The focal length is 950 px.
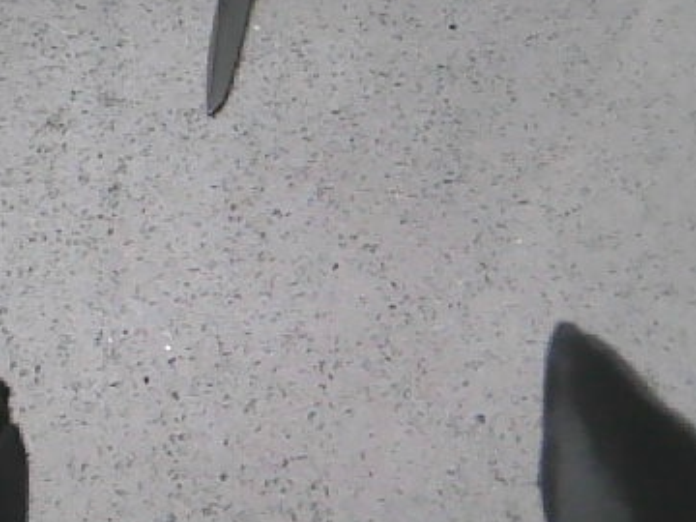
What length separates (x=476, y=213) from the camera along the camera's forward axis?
0.347m

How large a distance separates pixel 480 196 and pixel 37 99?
165 millimetres

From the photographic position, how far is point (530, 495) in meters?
0.297

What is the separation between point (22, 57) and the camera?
34.4cm

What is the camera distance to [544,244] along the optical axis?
0.346 metres

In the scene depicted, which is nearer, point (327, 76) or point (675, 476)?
point (675, 476)

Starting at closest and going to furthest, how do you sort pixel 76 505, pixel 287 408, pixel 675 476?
1. pixel 675 476
2. pixel 76 505
3. pixel 287 408

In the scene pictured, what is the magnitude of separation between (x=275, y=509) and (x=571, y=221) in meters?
0.152

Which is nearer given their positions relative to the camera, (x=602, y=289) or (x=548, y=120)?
(x=602, y=289)

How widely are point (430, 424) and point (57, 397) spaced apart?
0.113 m

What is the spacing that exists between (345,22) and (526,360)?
0.157m

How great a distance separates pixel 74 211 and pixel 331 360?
0.100 metres

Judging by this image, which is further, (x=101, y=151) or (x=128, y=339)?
(x=101, y=151)

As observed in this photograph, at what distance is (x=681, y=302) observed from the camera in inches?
13.52

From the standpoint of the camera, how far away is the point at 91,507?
0.269 meters

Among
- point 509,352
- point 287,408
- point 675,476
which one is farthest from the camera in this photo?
point 509,352

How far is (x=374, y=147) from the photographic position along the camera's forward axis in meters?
0.354

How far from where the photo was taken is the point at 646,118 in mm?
387

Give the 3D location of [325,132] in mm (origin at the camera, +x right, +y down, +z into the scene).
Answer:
(-8, -48, 353)

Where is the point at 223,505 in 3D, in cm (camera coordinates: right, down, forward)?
(-3.6, 6.9, 27.7)

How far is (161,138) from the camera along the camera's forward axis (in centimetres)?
33.8

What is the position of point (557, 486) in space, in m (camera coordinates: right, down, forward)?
(0.024, 0.026, 0.117)
